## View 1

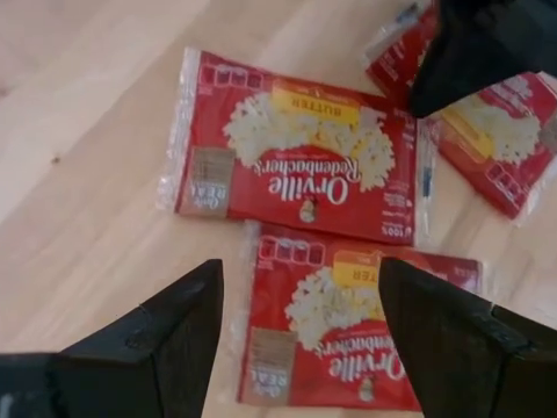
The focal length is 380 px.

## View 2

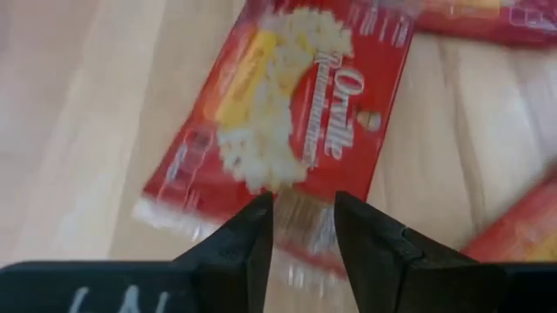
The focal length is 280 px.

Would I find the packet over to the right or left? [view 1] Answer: right
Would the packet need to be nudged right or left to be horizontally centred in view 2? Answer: left
